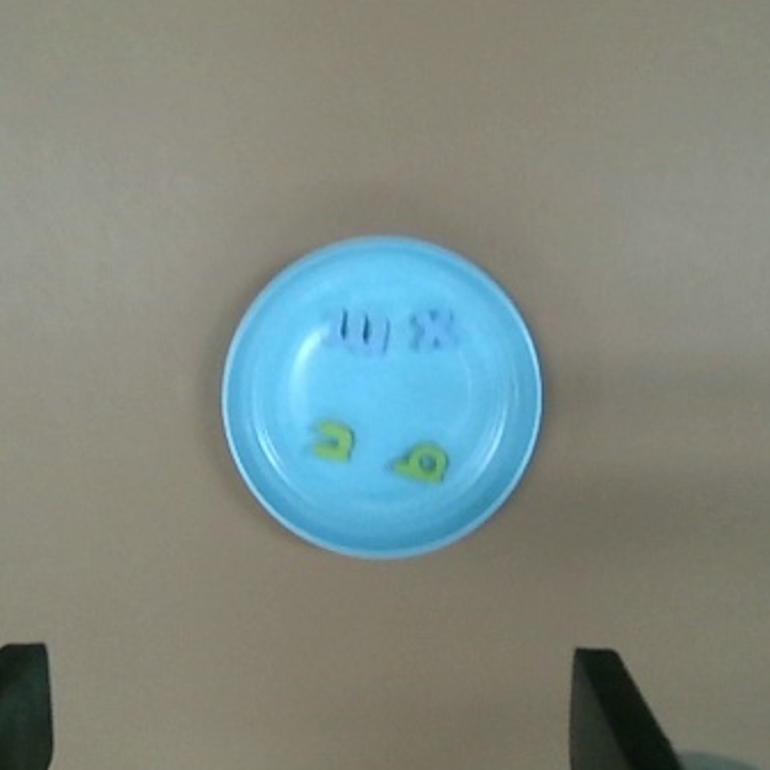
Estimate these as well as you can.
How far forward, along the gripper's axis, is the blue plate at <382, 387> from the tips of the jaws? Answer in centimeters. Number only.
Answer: 41.0
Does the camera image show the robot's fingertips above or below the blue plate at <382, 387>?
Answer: below
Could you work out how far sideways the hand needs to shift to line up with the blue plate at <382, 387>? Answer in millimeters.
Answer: right by 20
